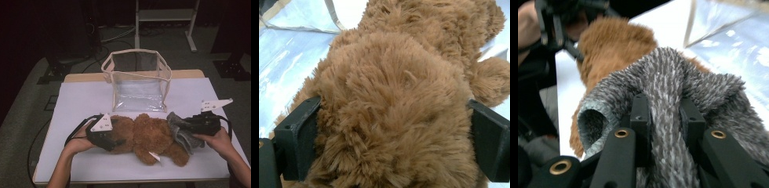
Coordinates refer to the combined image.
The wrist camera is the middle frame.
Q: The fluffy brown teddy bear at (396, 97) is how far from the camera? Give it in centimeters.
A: ~7.6 cm.
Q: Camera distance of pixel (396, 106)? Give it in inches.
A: ~2.9 in.
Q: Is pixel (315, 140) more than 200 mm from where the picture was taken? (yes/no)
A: No.
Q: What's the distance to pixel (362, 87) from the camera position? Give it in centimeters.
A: ~7.8 cm.
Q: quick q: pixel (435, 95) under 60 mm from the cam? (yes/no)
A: No.
